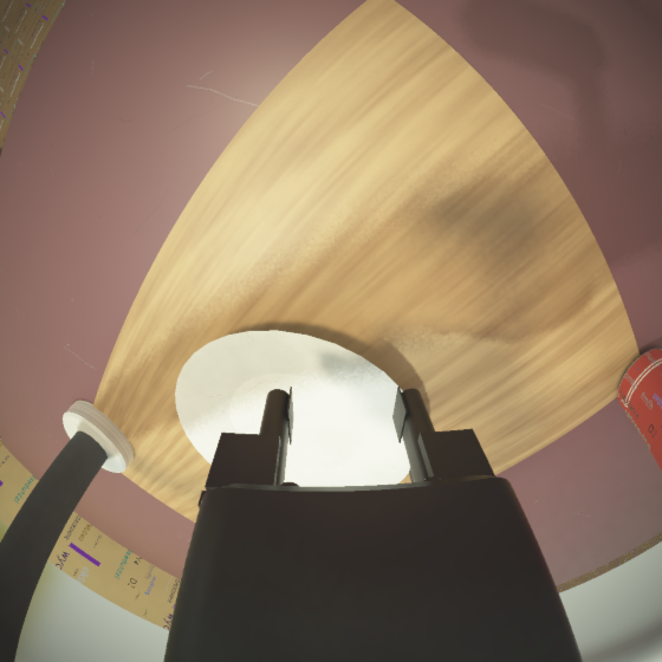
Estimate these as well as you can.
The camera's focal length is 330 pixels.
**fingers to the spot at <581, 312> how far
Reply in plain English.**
The spot at <581, 312> is 5.7 inches away.

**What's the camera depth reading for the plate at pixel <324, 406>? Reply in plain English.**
7.9 inches or so.

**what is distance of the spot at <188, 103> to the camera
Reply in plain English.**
4.9 inches from the camera.

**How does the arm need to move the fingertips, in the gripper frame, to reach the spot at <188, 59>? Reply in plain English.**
3.0 inches left, 6.2 inches up and 2.5 inches forward from the fingertips.

